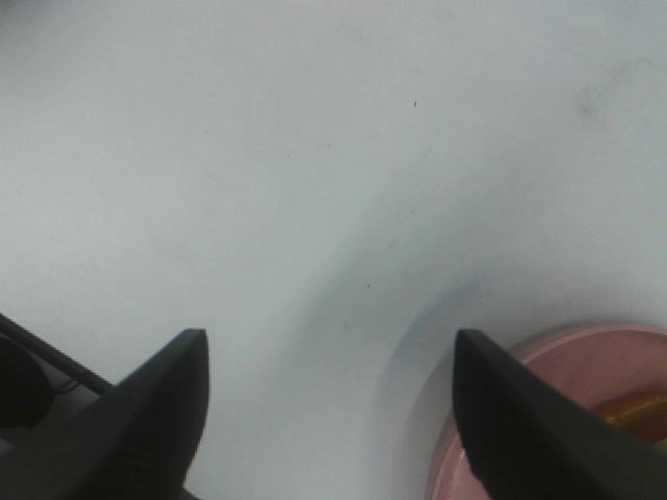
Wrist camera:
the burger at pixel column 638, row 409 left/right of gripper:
Right.
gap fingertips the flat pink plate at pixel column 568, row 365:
22.7 cm.
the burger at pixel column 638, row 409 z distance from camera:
28.6 cm.
